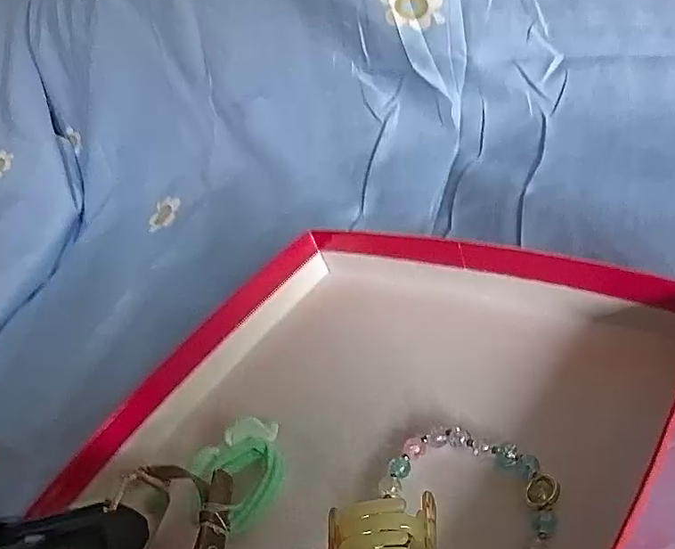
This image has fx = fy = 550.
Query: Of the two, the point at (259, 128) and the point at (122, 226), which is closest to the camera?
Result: the point at (259, 128)
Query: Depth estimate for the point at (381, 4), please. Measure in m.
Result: approx. 0.395 m
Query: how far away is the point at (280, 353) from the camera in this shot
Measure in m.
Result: approx. 0.268 m
